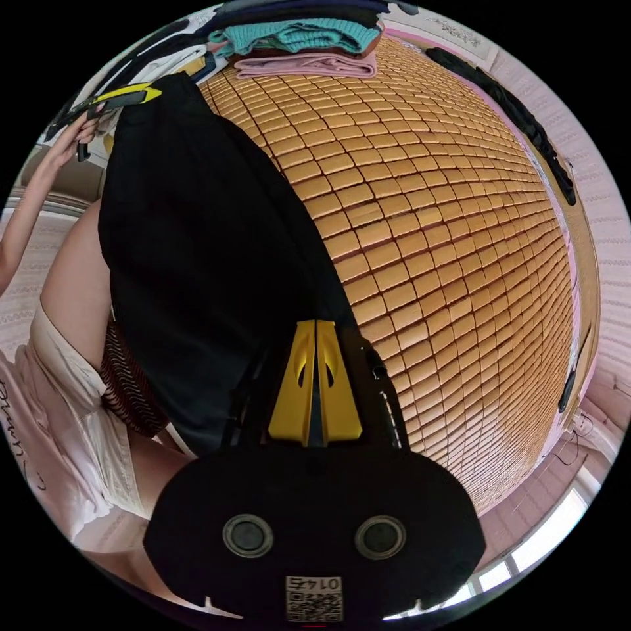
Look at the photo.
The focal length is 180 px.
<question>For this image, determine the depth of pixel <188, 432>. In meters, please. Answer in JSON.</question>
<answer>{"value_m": 0.200}</answer>
